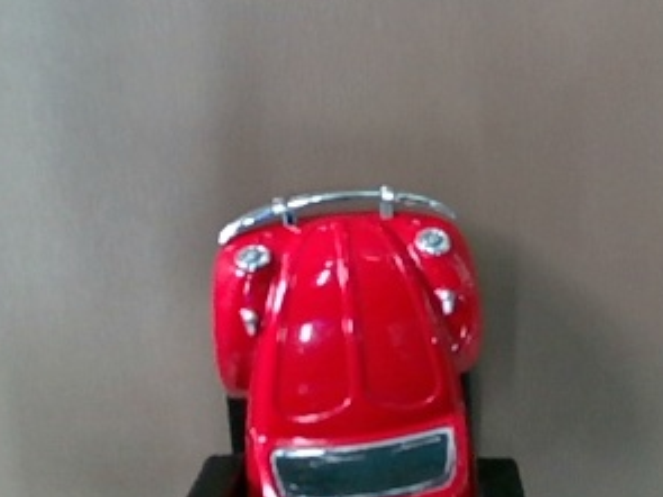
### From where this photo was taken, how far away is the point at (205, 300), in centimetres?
Estimated at 16.6cm.

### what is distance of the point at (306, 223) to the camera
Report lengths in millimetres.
Close to 143mm.

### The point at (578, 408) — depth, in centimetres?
I'd say 17.5cm.

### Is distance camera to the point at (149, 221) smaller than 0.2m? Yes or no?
Yes.

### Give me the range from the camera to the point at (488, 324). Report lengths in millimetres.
Depth: 171mm.

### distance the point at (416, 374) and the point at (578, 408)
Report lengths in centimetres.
5.8cm

